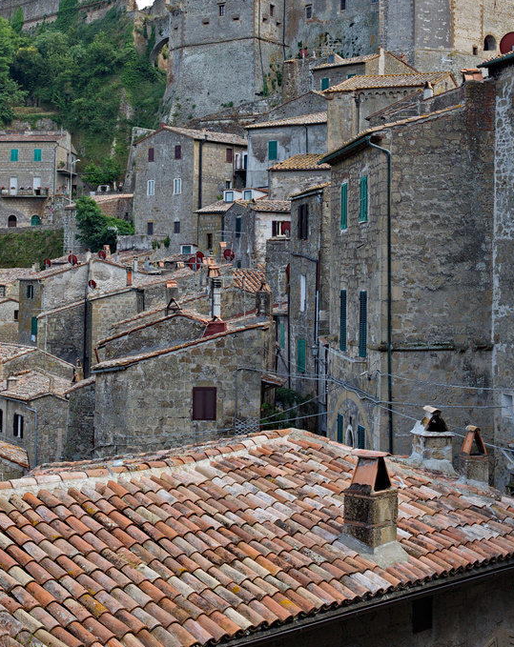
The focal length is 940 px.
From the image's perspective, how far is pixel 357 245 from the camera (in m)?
21.5

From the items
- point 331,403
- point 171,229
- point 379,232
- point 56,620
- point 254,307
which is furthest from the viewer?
point 171,229

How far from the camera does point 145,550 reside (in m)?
8.18

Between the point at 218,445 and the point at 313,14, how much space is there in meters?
68.1

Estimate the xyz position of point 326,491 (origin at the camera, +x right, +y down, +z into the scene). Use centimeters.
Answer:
(76, 182, 1024)

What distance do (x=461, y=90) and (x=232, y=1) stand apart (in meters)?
57.9

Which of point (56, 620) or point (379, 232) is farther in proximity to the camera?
point (379, 232)

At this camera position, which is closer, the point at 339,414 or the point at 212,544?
the point at 212,544

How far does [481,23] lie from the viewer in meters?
66.2

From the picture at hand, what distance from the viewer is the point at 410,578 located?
8.38 metres

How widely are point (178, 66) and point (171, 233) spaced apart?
22.6 metres

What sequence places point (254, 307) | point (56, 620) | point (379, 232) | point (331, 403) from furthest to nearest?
point (254, 307), point (331, 403), point (379, 232), point (56, 620)

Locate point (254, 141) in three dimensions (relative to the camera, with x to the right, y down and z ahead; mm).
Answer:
(-153, -9937, 51085)

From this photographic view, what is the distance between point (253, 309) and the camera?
31.8 meters

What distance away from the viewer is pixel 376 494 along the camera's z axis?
8.89 m

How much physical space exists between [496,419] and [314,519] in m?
11.2

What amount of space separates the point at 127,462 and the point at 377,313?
1052cm

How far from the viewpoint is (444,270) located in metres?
19.8

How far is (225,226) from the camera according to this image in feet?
157

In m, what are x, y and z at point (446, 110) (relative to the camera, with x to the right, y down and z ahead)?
(4.05, -4.56, 19.90)

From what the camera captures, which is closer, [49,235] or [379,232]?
[379,232]

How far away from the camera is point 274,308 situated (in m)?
31.6

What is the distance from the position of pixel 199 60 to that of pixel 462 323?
6122 cm
